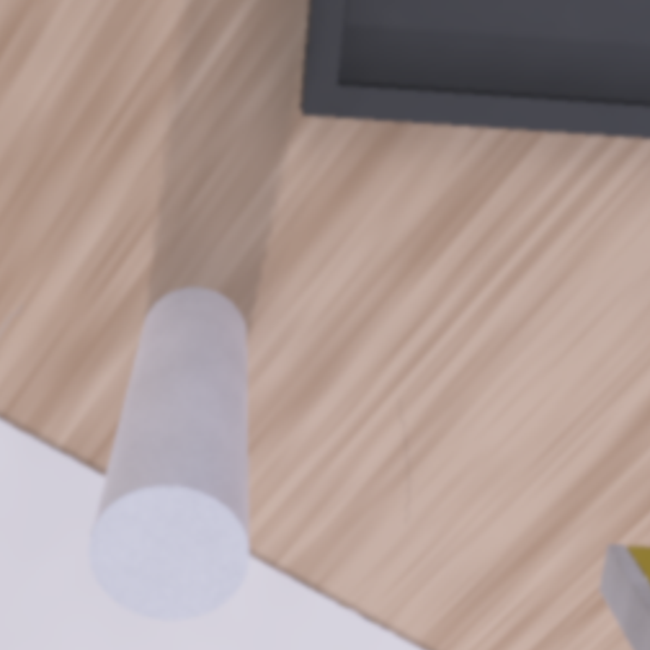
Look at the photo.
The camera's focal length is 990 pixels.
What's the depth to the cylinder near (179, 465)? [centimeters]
13.1 cm.

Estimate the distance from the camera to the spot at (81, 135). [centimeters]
18.8 cm.

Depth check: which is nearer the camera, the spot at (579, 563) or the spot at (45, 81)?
The spot at (45, 81).

